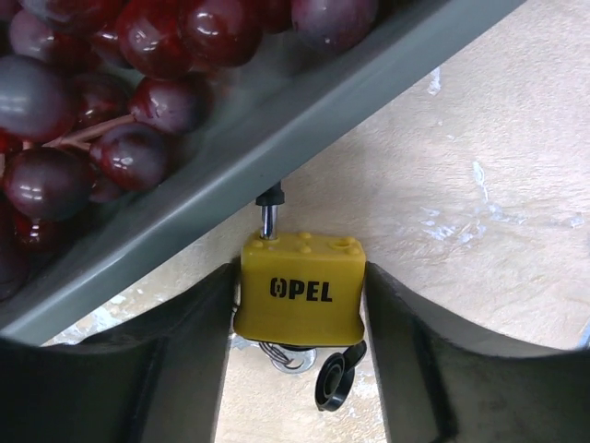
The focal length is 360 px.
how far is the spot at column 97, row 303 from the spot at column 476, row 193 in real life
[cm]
14 cm
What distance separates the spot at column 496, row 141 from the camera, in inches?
6 in
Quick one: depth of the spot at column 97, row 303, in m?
0.08 m
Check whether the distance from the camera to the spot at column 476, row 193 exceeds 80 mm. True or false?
True
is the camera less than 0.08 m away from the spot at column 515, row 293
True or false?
False
